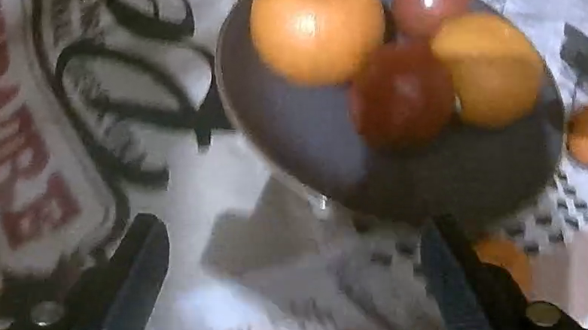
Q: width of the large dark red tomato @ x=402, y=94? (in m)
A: A gripper closing on the large dark red tomato @ x=402, y=94 needs an opening of about 0.046 metres.
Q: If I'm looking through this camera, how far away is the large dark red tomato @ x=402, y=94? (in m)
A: The camera sees the large dark red tomato @ x=402, y=94 at a depth of 0.187 metres.
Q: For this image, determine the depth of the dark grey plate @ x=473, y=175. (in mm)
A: The distance between the lens and the dark grey plate @ x=473, y=175 is 213 millimetres.
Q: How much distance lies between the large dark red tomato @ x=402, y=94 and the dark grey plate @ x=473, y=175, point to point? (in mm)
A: distance from the large dark red tomato @ x=402, y=94 to the dark grey plate @ x=473, y=175 is roughly 64 millimetres
